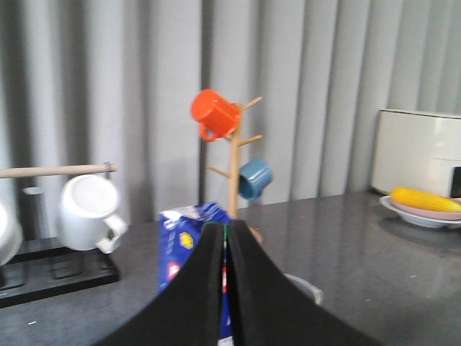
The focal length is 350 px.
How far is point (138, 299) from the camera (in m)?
0.503
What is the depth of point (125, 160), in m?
0.733
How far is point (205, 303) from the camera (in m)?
0.069
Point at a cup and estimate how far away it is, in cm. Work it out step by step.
Position in the image: (90, 197)
Endpoints: (91, 248), (96, 175)
Size in pixels = sqrt((96 - 91)^2 + (248 - 175)^2) = 73 px
Actual size: about 10.9 cm
Depth = focal length * actual size / size in pixels = 350 * 10.9 / 73 = 52.3 cm
